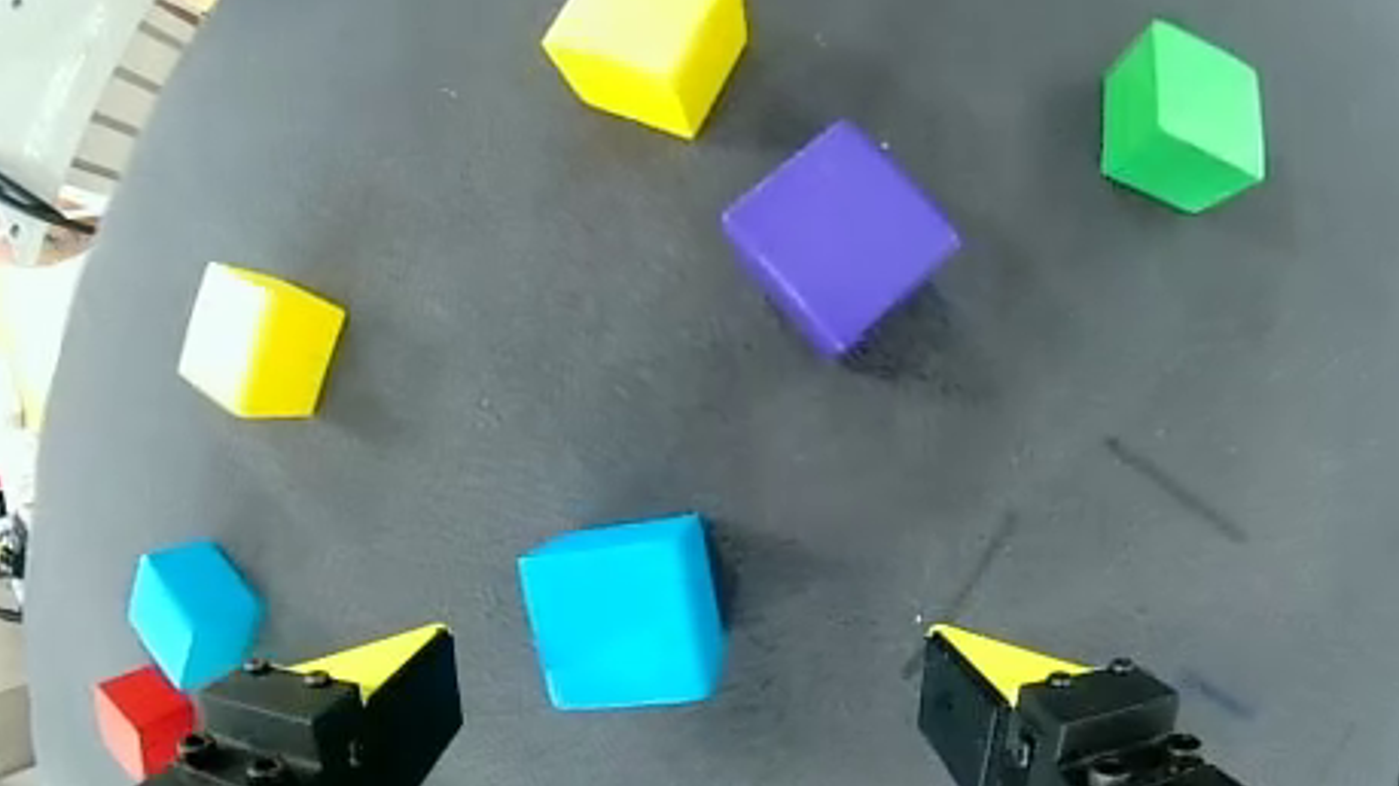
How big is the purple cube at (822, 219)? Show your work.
Real size ≈ 3.0 cm
Endpoints: (775, 170), (901, 303)
Size in the image = √((901 − 775)² + (303 − 170)²) = 183 px
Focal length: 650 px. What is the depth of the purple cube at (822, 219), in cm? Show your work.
Distance from the camera = focal length × real size ÷ size in the image = 650 × 3.0 ÷ 183 = 10.7 cm
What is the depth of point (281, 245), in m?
0.151
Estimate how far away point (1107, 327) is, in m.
0.123
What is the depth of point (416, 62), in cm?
14.6
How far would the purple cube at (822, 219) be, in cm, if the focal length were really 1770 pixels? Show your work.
Distance from the camera = focal length × real size ÷ size in the image = 1770 × 3.0 ÷ 183 = 29.0 cm
